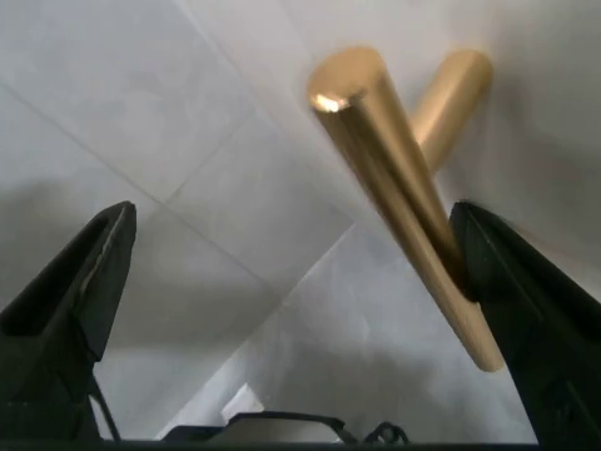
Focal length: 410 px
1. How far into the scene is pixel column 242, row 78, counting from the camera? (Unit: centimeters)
53.1 cm
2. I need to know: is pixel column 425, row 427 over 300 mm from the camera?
Yes
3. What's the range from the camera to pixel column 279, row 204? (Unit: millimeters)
713 mm
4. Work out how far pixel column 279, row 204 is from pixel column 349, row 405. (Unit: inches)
14.2 in
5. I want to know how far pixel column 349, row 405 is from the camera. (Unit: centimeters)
70.8 cm
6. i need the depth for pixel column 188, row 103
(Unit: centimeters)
52.3 cm
